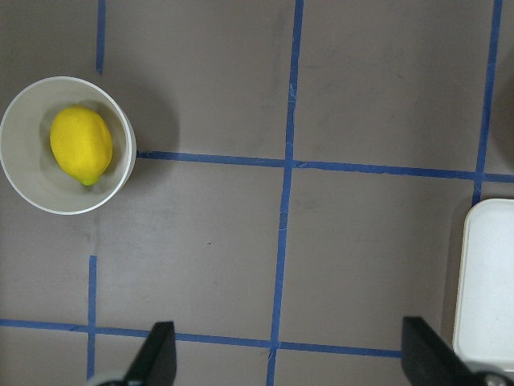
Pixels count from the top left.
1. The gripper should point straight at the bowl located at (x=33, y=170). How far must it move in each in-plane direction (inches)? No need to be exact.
left 11 inches / up 2 inches
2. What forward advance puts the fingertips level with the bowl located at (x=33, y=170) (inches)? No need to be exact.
11 inches
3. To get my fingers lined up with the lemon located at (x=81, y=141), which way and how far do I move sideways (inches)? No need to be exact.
left 8 inches
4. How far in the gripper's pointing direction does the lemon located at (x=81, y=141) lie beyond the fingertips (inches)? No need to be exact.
11 inches
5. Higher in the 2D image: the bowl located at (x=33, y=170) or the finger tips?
the bowl located at (x=33, y=170)
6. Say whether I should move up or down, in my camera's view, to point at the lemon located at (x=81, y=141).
up
